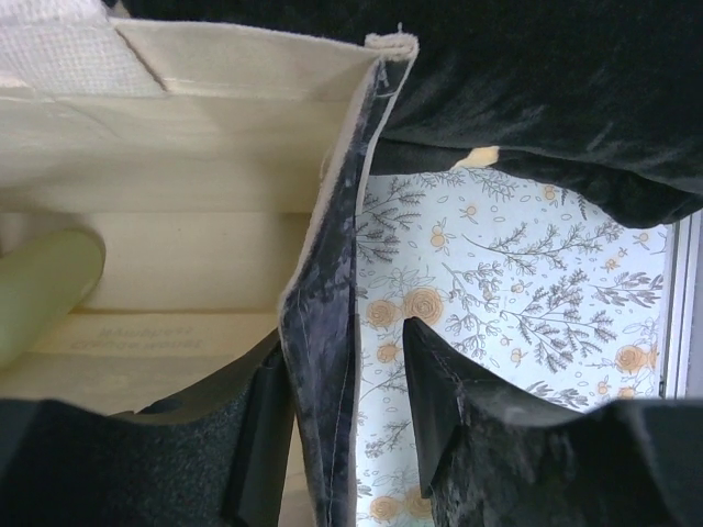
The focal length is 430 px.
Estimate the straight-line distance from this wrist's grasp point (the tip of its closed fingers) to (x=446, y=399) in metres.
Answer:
0.071

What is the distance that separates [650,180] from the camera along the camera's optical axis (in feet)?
1.114

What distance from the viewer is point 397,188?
401mm

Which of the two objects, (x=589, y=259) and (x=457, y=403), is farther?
(x=589, y=259)

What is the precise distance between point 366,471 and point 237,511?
39.5 cm

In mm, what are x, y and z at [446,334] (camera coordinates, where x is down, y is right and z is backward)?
(64, 89, -419)

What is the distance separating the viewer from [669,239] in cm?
42.4

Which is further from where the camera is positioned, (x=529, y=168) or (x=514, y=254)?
(x=514, y=254)

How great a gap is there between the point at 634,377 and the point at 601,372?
0.036m

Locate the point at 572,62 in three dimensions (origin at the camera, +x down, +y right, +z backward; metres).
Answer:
(-0.107, 0.112, -0.220)

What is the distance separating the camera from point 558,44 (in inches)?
8.35

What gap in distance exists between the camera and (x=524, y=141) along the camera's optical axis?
0.287 meters

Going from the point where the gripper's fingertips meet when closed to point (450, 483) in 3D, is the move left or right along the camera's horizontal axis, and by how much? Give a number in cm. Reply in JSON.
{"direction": "right", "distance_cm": 1.8}

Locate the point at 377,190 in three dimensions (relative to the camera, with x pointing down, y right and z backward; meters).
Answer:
(-0.072, 0.020, -0.400)

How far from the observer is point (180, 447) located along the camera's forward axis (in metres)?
0.049

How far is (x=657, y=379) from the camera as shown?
0.441 metres

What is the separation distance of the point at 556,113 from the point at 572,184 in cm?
11.7

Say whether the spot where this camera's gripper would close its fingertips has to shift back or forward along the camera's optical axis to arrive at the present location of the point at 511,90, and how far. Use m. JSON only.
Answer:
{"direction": "forward", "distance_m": 0.087}

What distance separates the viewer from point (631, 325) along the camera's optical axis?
1.409 feet

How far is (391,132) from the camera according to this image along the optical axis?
284 mm

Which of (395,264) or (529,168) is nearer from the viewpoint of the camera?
(529,168)

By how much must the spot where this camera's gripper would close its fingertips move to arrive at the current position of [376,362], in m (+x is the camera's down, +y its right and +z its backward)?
(0.073, 0.021, -0.269)

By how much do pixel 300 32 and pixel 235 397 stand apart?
0.621 feet

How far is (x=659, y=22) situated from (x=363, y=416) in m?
0.370

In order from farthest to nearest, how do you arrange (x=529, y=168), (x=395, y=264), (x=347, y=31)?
(x=395, y=264) > (x=529, y=168) > (x=347, y=31)

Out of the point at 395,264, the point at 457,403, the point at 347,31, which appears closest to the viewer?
the point at 457,403

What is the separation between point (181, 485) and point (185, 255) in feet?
1.140
